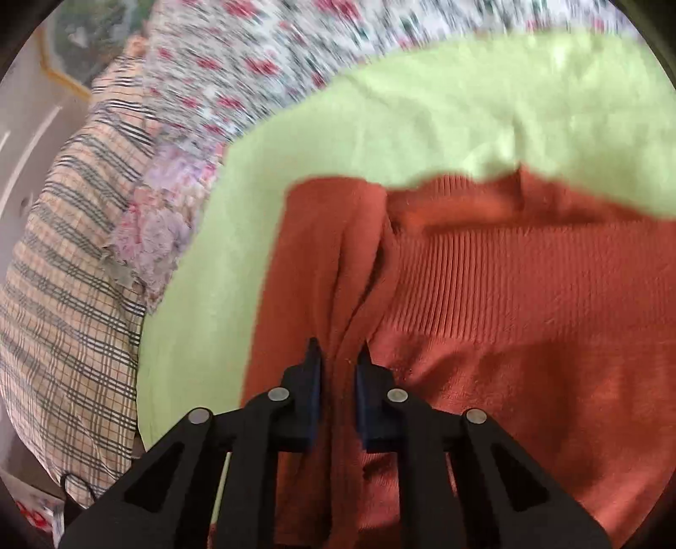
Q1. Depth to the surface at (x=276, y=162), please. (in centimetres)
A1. 30.2

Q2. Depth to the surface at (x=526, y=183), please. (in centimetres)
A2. 10.6

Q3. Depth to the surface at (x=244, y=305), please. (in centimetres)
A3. 26.8

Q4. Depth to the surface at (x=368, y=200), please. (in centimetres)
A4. 13.3

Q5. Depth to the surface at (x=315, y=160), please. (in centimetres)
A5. 24.6

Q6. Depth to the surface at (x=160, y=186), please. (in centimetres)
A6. 46.4

